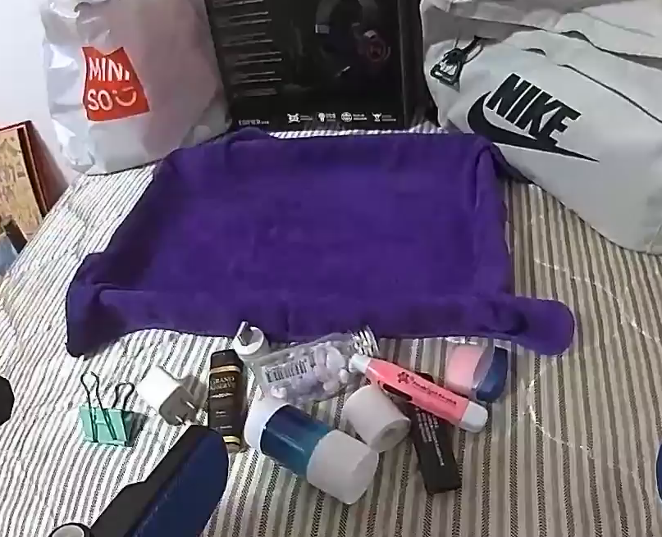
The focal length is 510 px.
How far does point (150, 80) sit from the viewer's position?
0.491m

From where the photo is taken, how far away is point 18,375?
0.395 meters

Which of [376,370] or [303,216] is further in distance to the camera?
[303,216]

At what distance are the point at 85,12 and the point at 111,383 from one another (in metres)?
0.342

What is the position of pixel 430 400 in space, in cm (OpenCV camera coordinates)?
(5.7, 7.8, 28.7)

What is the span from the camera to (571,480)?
25.1 cm

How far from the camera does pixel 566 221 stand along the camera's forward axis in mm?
403

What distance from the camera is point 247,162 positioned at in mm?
508

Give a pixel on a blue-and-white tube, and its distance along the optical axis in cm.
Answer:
(310, 447), 26.8 cm

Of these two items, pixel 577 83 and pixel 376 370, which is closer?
pixel 376 370

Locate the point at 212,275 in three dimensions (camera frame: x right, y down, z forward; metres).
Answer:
(-0.103, 0.006, 0.426)

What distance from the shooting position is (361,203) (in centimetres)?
45.6

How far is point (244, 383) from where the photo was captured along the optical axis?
0.347m

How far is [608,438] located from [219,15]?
1.743 ft

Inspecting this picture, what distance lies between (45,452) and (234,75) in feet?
1.405

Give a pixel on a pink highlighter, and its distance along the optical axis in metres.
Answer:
[421,389], 0.291 metres

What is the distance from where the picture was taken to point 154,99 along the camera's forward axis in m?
0.510

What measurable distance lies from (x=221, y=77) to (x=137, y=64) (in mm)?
112

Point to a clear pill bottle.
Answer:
(314, 365)

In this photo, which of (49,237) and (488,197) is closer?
(488,197)
